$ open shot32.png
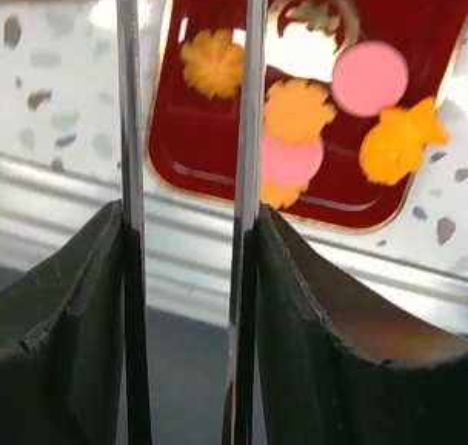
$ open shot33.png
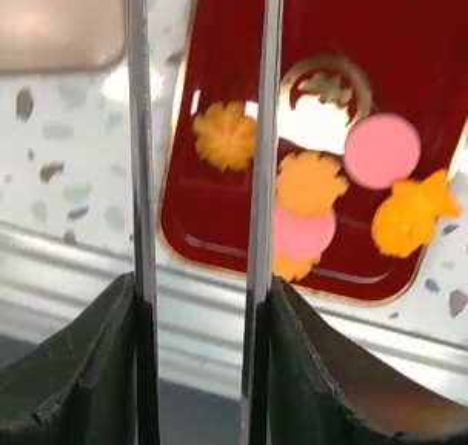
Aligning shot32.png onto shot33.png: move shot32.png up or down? down
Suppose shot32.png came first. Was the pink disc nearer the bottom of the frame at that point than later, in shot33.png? no
